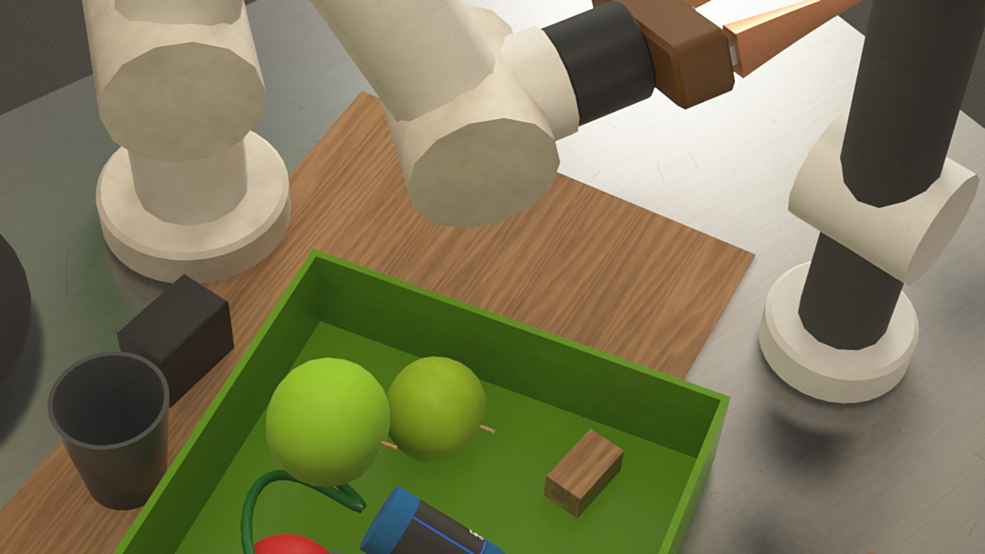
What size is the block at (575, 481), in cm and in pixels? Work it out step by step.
Real size ~ 5.5 cm
Edges: (555, 504), (611, 442)
Size in the image = sqrt((611 - 555)**2 + (504 - 442)**2) = 84 px
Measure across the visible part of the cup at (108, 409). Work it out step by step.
Real size ~ 10.3 cm
Edges: (108, 352), (108, 507)
Size in the image = 507 - 352 = 155 px
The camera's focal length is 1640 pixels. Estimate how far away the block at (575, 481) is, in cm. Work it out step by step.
Depth = focal length * real size / size in the image = 1640 * 5.5 / 84 = 107.4 cm
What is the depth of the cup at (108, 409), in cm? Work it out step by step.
Depth = focal length * real size / size in the image = 1640 * 10.3 / 155 = 109.0 cm
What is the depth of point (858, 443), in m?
1.13
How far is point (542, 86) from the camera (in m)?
1.13
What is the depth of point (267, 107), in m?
1.32
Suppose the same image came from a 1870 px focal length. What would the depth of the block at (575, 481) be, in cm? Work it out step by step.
Depth = focal length * real size / size in the image = 1870 * 5.5 / 84 = 122.4 cm
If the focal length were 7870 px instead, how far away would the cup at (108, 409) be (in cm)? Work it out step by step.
Depth = focal length * real size / size in the image = 7870 * 10.3 / 155 = 523.0 cm
